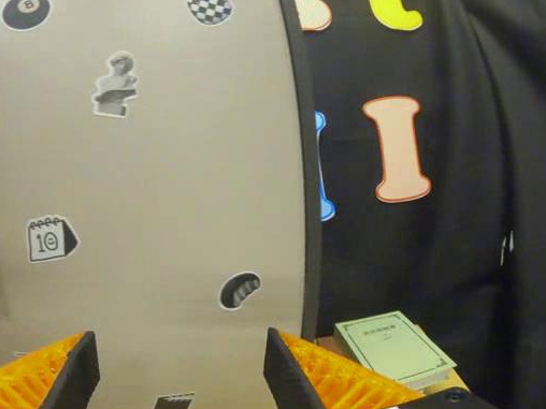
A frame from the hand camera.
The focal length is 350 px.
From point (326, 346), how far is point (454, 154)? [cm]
66.6 cm.
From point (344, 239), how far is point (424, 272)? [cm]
29.0 cm.
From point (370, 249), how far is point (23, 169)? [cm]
84.9 cm.
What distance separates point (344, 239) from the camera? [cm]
89.3 cm.
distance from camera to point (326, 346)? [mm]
704 mm.
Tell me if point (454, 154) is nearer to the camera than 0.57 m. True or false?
False.
